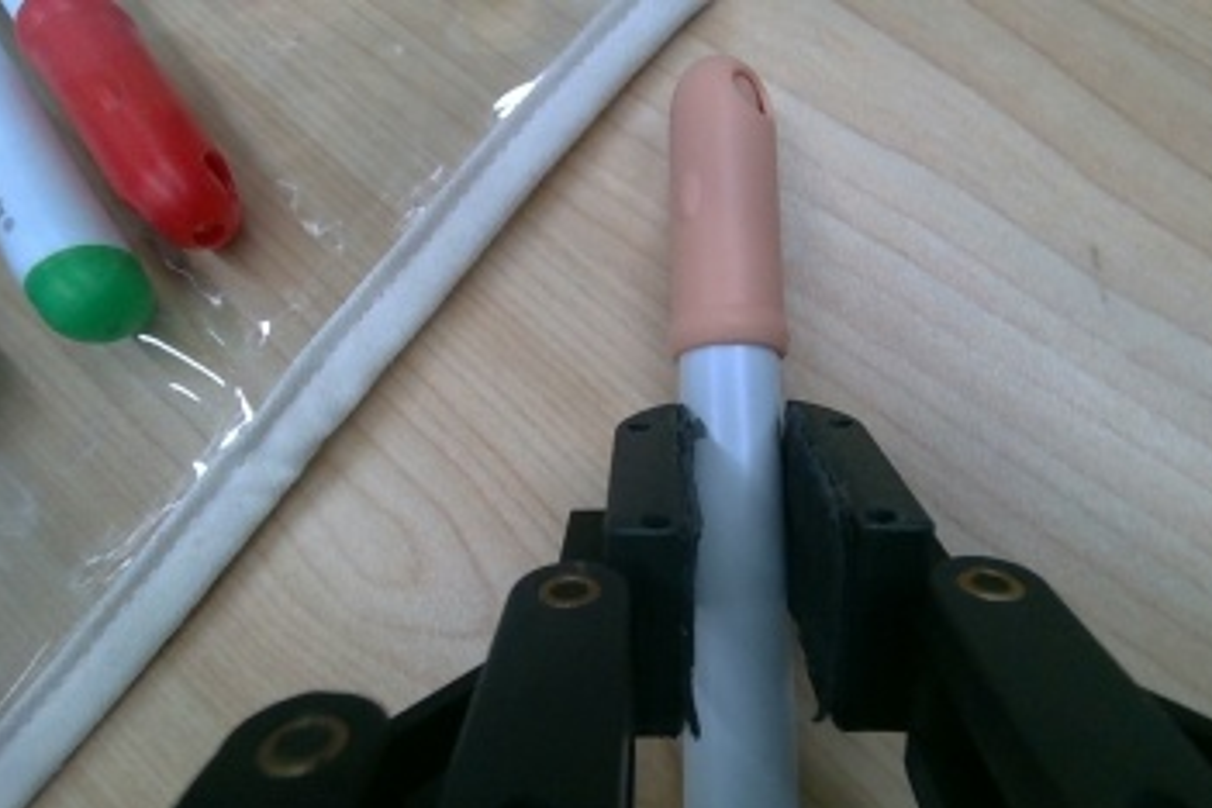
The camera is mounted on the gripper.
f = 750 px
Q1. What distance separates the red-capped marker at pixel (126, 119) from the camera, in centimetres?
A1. 11.4 centimetres

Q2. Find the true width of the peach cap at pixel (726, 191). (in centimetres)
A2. 1.3 centimetres

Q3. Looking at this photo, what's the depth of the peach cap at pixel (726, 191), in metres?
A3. 0.092 metres

